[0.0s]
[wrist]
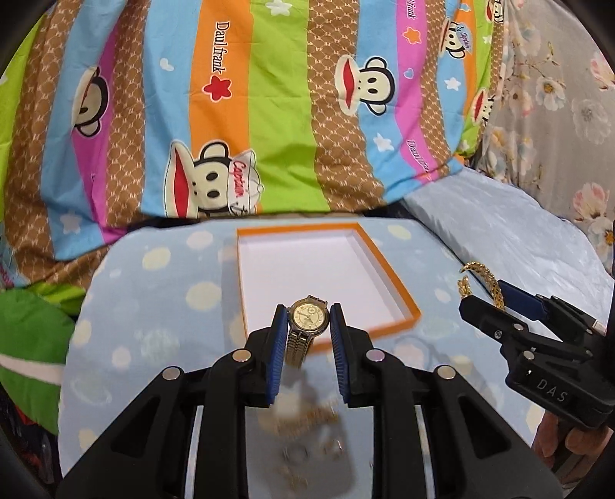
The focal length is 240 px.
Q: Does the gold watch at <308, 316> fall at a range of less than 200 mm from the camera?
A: Yep
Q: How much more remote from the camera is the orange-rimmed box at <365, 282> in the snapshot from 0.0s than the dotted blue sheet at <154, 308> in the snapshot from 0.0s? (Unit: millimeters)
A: 83
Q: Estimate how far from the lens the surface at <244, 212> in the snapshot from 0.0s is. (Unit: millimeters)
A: 464
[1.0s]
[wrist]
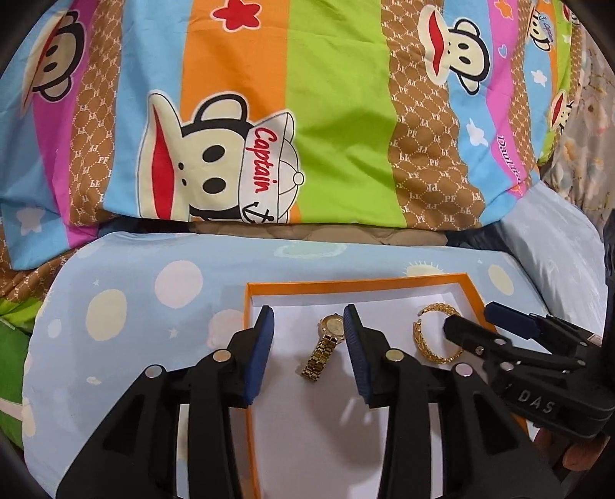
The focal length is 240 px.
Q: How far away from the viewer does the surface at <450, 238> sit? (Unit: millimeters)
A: 357
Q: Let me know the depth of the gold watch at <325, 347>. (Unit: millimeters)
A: 156
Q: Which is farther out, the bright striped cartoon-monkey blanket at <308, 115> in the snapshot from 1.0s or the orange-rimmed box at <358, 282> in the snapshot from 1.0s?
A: bright striped cartoon-monkey blanket
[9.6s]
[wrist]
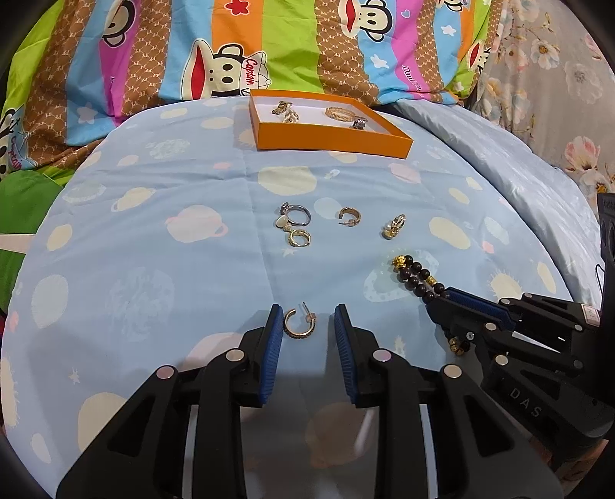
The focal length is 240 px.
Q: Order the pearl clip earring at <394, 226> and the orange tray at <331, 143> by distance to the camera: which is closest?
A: pearl clip earring
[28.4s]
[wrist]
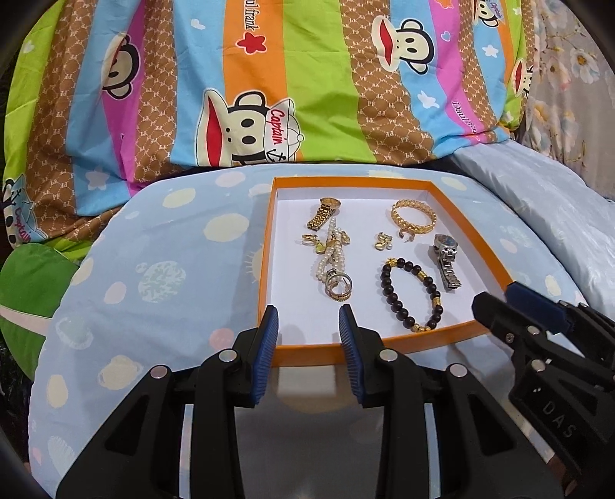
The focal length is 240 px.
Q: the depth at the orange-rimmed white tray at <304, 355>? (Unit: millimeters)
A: 127
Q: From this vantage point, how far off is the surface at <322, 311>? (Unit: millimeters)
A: 168
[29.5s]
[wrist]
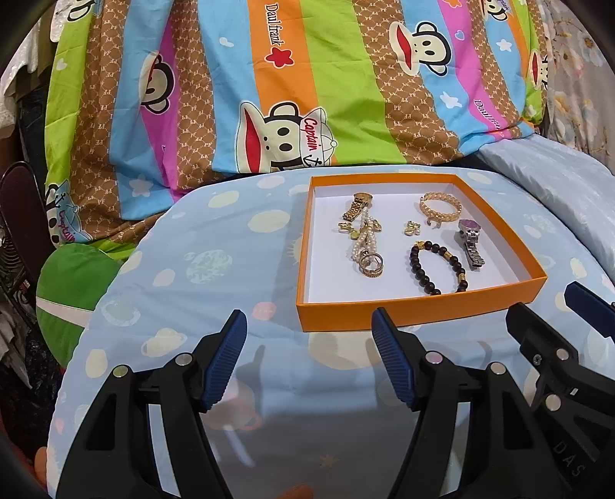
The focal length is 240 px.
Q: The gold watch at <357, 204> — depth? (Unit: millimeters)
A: 266
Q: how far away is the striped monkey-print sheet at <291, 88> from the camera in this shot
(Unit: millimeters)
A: 431
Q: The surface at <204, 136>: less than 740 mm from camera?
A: Yep
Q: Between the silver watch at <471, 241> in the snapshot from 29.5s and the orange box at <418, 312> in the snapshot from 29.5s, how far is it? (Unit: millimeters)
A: 110
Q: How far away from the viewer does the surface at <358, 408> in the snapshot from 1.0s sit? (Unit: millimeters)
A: 133
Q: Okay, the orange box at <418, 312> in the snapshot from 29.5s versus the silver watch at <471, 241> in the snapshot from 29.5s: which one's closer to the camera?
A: orange box
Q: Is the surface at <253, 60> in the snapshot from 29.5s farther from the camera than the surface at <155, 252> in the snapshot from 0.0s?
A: Yep
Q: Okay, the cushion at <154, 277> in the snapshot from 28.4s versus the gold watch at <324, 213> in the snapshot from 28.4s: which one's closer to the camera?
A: cushion
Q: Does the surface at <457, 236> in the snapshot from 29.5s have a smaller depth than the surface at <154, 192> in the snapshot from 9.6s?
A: Nope
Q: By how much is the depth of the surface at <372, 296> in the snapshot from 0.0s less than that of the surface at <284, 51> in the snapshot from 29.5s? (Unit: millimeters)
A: 92
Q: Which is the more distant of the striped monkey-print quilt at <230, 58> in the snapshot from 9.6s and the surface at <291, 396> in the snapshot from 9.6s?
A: striped monkey-print quilt at <230, 58> in the snapshot from 9.6s
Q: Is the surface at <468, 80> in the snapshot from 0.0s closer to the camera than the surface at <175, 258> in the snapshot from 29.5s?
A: Nope
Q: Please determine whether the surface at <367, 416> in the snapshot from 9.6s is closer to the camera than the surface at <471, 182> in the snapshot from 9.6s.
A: Yep
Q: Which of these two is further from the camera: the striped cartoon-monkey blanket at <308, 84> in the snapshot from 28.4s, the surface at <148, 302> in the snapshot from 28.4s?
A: striped cartoon-monkey blanket at <308, 84> in the snapshot from 28.4s
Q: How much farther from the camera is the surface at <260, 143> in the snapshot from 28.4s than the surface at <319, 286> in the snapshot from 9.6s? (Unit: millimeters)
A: 261
